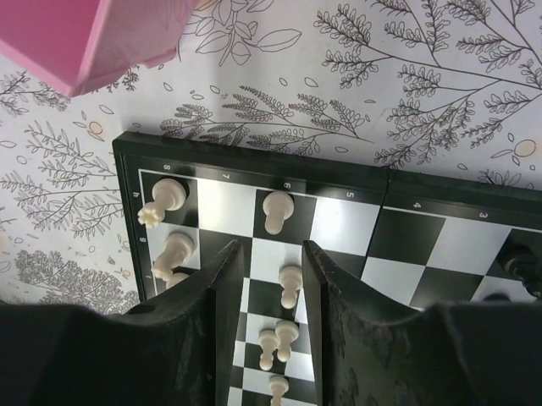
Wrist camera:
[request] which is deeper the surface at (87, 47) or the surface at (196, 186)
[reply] Probably the surface at (196, 186).
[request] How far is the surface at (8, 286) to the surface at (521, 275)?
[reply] It comes to 14.3in.
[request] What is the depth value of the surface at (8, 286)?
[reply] The surface at (8, 286) sits about 10.8in away.
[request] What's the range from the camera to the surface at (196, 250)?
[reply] 7.9in or so.
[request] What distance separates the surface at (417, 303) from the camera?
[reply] Roughly 7.7in.
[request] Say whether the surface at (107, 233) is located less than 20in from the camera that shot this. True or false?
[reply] true
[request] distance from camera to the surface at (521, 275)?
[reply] Close to 6.3in.
